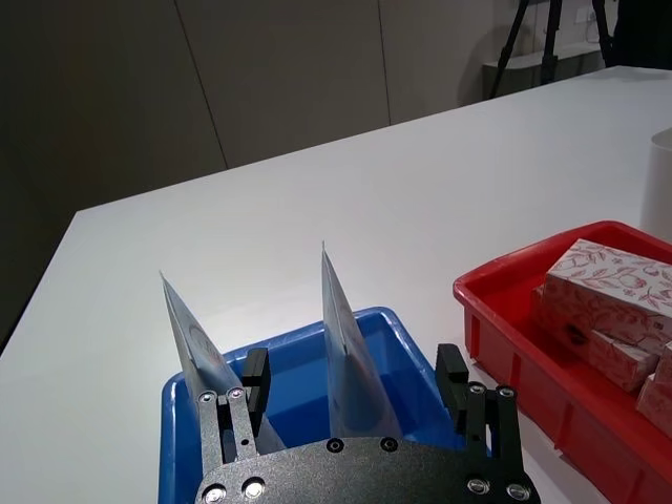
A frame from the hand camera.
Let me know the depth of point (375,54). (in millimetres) 2230
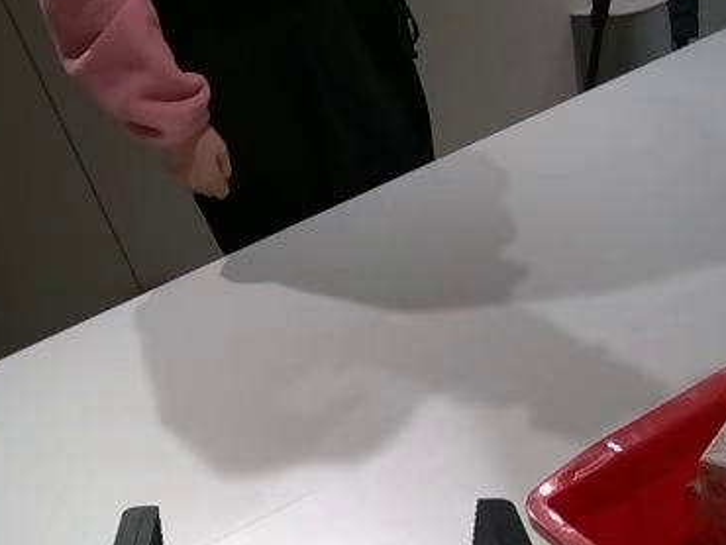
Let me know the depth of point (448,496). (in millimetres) 462
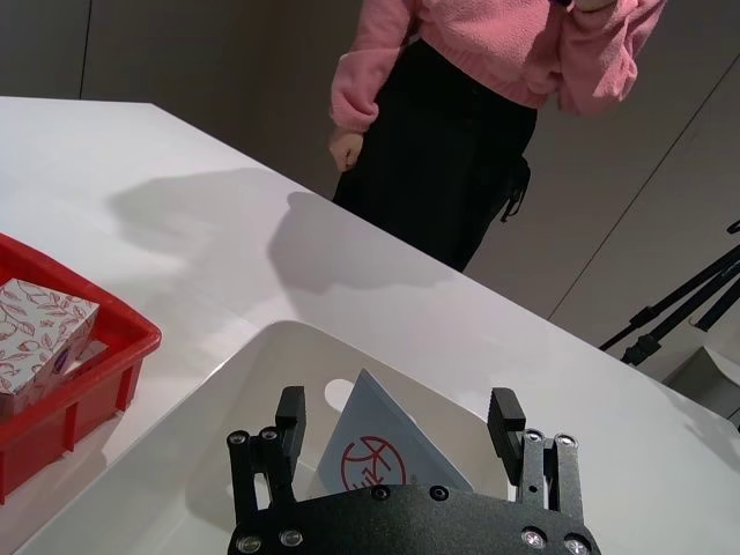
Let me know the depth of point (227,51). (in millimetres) 2055
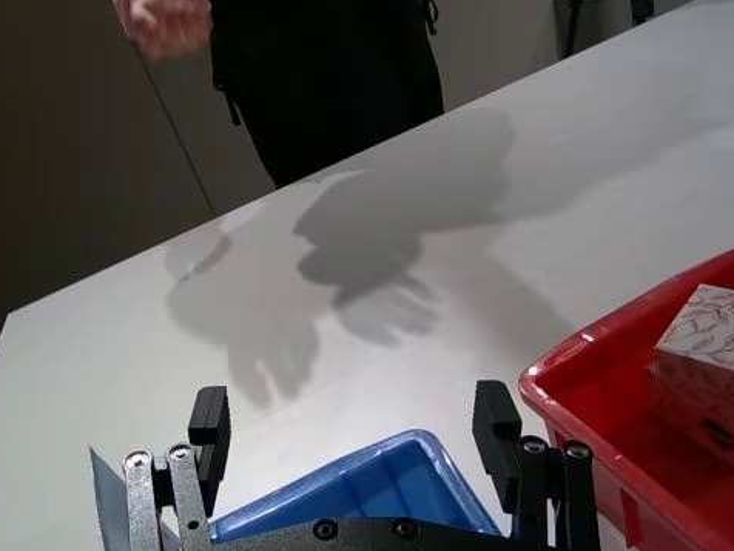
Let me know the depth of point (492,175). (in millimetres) 738
